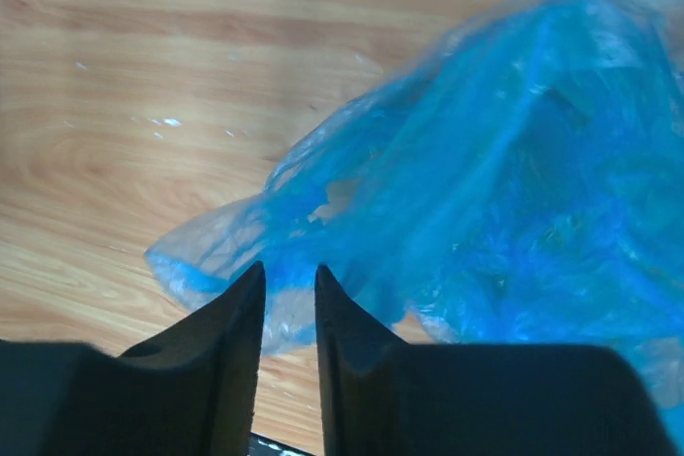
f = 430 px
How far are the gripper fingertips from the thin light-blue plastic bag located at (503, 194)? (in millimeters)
I'd put it at 111 millimeters.
